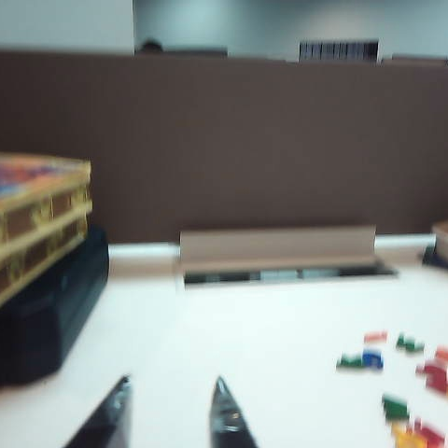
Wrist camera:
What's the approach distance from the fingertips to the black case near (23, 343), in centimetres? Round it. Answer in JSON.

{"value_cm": 25}

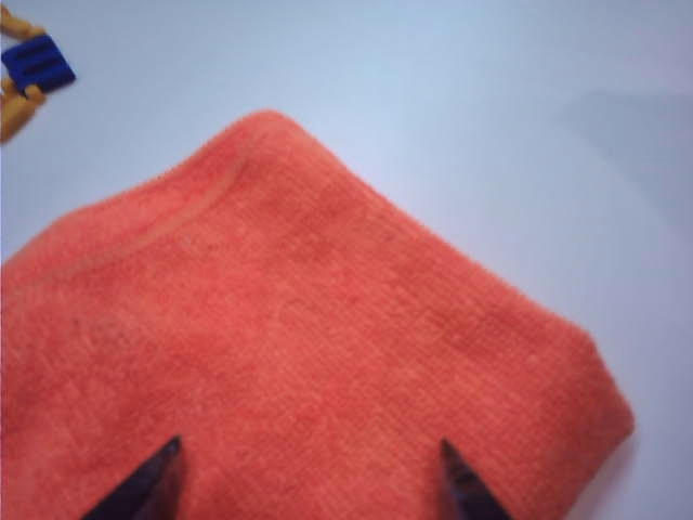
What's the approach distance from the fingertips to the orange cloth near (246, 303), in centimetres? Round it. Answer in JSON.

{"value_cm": 6}

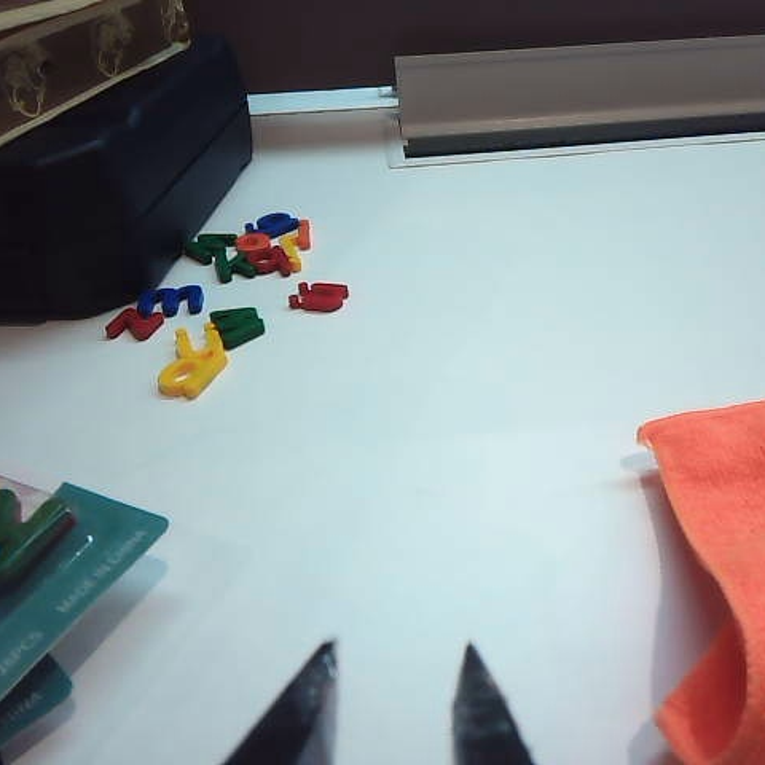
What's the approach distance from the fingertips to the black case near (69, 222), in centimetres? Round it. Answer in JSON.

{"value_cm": 29}

